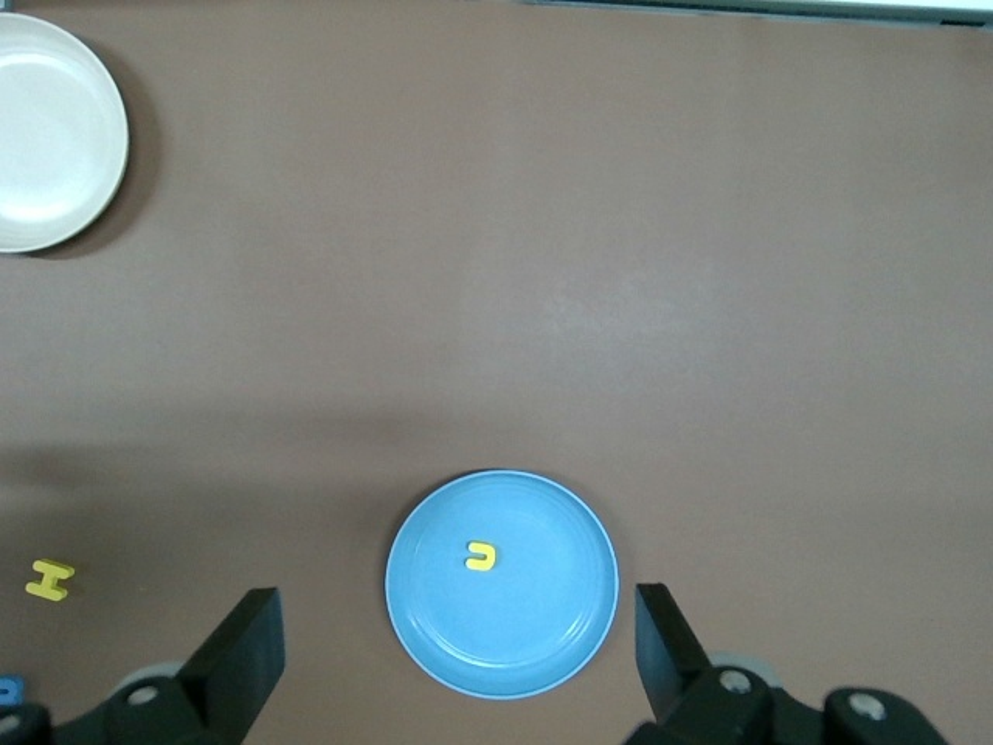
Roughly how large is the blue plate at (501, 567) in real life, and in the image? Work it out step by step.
Real size ≈ 19.9 cm
Opposite edges: (385, 584), (618, 584)
Size in pixels = 618 - 385 = 233 px
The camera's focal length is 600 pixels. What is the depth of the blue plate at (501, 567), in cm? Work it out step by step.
Depth = focal length × real size / size in pixels = 600 × 19.9 / 233 = 51.2 cm
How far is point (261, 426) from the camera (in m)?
0.53
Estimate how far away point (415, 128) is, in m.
0.53
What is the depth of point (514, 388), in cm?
53.1
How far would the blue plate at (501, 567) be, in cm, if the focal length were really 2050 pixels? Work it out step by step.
Depth = focal length × real size / size in pixels = 2050 × 19.9 / 233 = 175.1 cm
